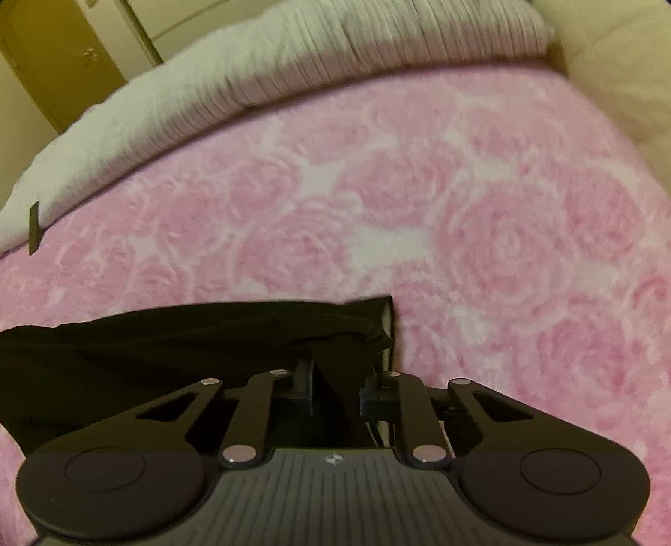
Which is closer: the point at <450, 108>, the point at <307, 101>?
Answer:
The point at <450, 108>.
Estimate, in the real 3D scene, the distance from the point at <450, 108> to the point at <421, 87>.
Answer:
8.7 cm.
How far is the point at <421, 87> from me, looking through this camera?
Answer:
42.9 cm.
Distance of the point at <371, 169> from the lens?
Answer:
35.0 cm.
What's the camera's distance to the point at <218, 251>?
Answer:
35.4 cm.
The point at <357, 17> — depth?
Answer:
40.8 cm.
What distance separates the point at <307, 101> from the point at <371, 169>?
Answer:
25.5 cm.
